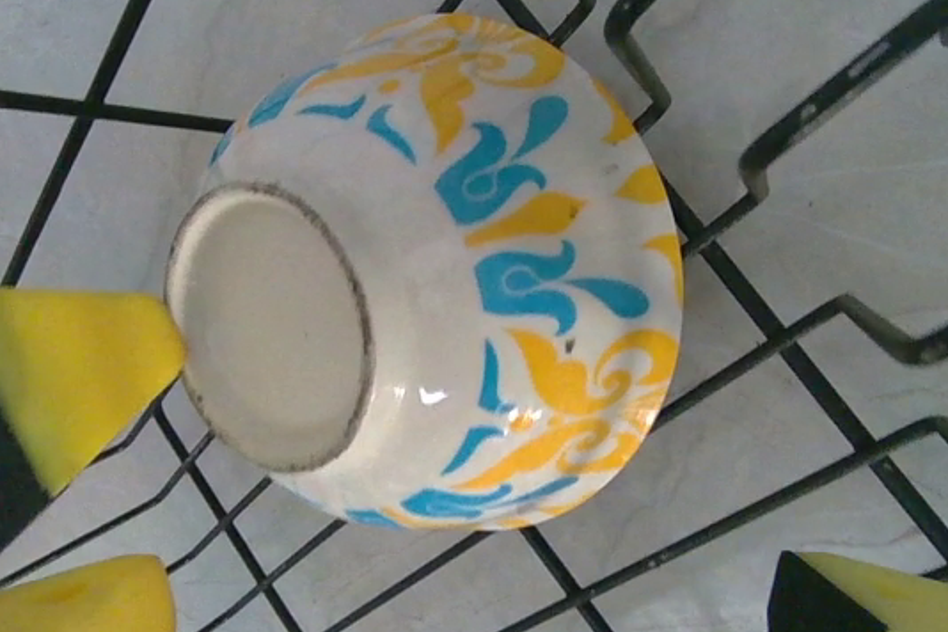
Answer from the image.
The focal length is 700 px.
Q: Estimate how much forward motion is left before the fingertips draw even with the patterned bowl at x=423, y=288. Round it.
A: 3cm
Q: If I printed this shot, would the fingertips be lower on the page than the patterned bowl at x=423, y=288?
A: Yes
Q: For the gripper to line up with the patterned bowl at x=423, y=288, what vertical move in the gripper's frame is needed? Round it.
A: Up by 3cm
